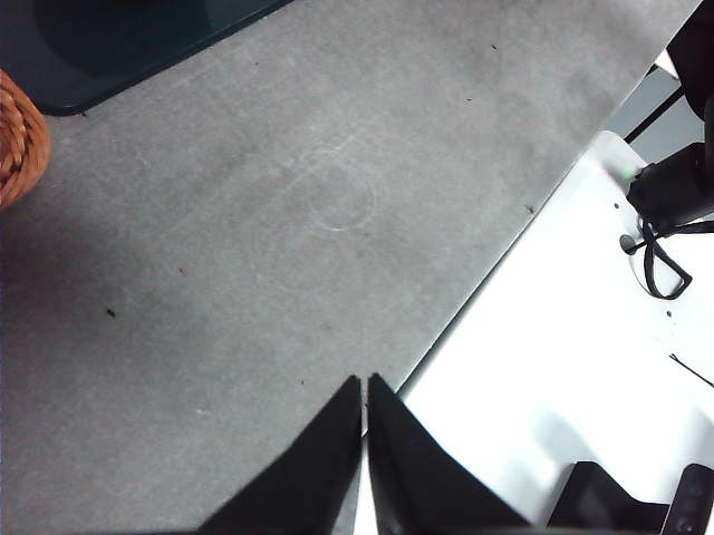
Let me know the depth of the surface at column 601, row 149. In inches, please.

19 in

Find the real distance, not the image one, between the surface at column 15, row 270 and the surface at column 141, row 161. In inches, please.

4 in

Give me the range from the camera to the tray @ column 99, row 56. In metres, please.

0.31 m

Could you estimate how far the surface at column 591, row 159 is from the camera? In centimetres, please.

47 cm

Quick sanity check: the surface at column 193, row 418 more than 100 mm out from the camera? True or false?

true

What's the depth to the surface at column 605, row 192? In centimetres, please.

47 cm

